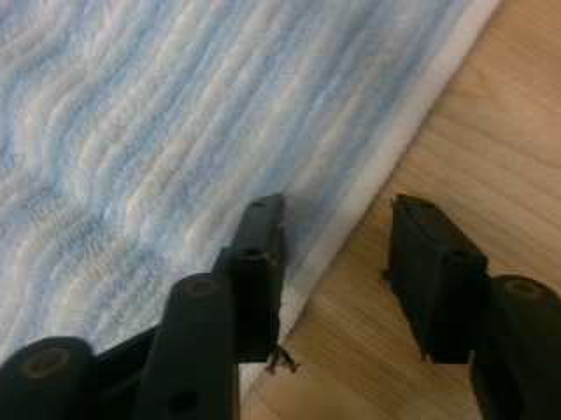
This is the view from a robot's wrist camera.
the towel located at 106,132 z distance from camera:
4.7 in.
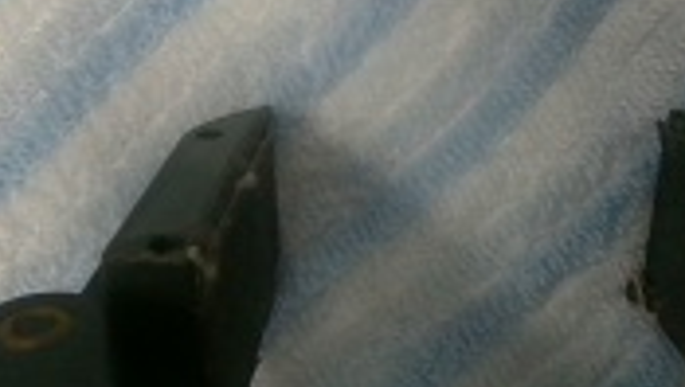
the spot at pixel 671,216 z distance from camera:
3.5 in.
